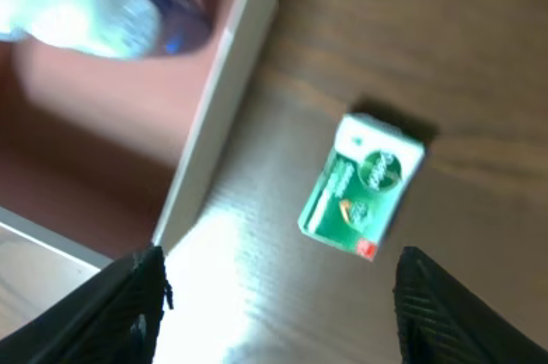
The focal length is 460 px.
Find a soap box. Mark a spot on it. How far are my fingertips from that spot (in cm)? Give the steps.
Where the fingertips would meet: pixel (273, 282), depth ≈ 9.5 cm
Soap box: pixel (360, 184), depth ≈ 30.1 cm
Forward = object depth − fingertip depth = 30.1 − 9.5 = 20.6 cm
Right of the fingertips ≈ 5.7 cm
Down from the fingertips ≈ 1.1 cm
Straight-line distance = √(forward² + right² + down²) = √(20.6² + 5.7² + 1.1²) = 21.4 cm
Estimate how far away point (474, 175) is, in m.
0.32
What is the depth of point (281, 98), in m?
0.33
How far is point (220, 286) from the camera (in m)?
0.36
